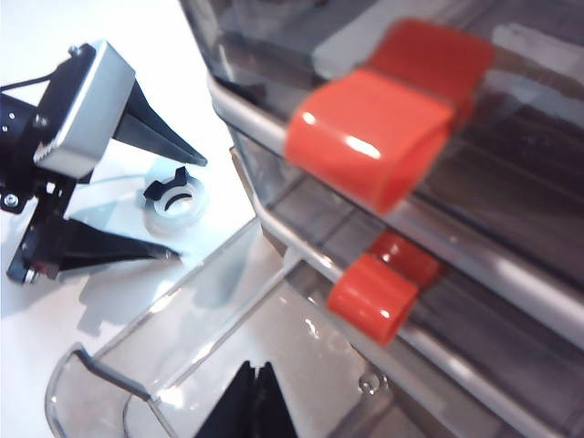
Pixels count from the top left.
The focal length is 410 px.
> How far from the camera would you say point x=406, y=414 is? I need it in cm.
22.4
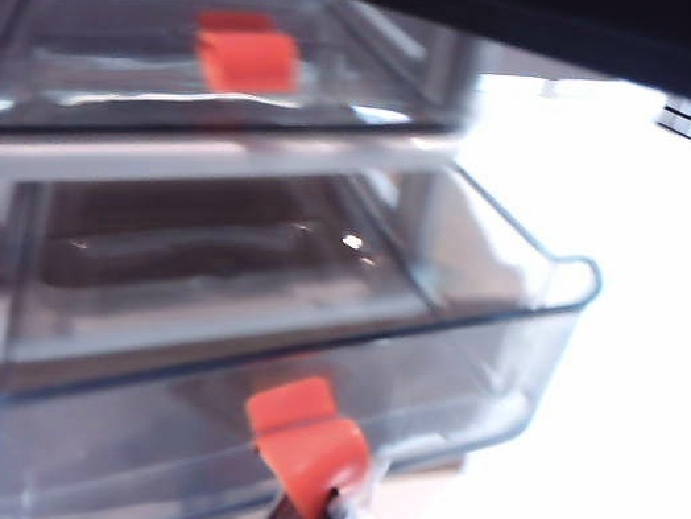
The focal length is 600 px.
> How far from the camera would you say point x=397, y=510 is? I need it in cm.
23.1
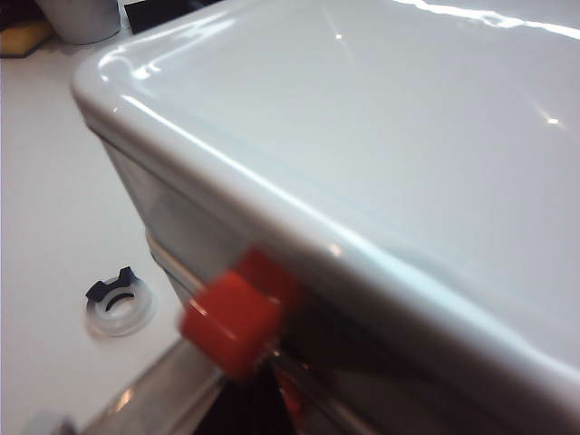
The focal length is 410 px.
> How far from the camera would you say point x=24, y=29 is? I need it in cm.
75.1
